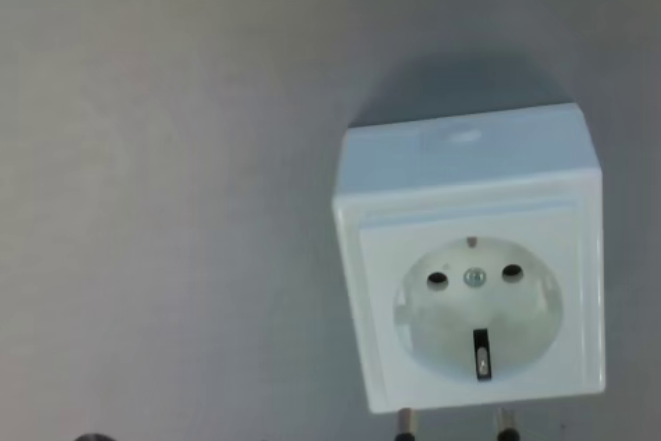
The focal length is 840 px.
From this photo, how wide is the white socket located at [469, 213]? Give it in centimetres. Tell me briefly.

Close to 5.9 centimeters.

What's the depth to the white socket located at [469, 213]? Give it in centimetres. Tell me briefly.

Approximately 18.8 centimeters.

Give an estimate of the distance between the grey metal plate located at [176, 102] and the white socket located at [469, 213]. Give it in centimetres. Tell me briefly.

approx 9.2 centimeters

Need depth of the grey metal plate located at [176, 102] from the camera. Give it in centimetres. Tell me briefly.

Roughly 22.6 centimeters from the viewpoint.

